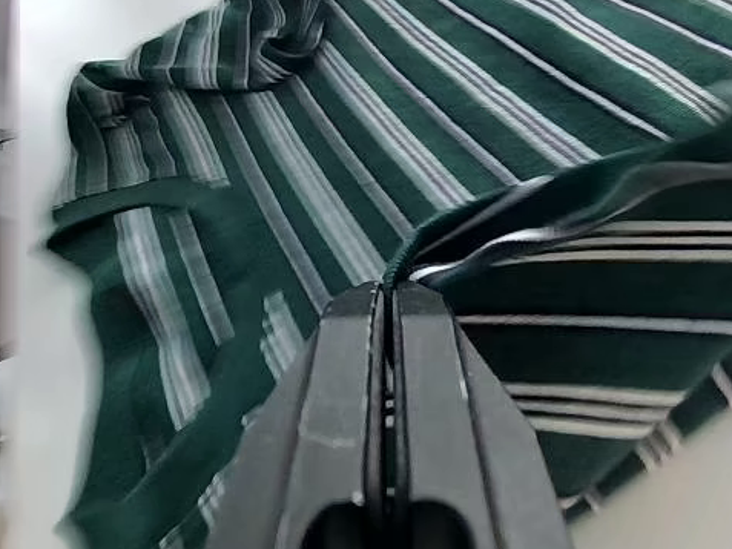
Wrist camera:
i need the depth for the point at column 611, row 89
About 6.5 inches
am i right that the point at column 229, row 166 is further from camera than the point at column 206, row 52
Nope
what is distance of the point at column 218, row 72 to the camera
About 10.3 inches
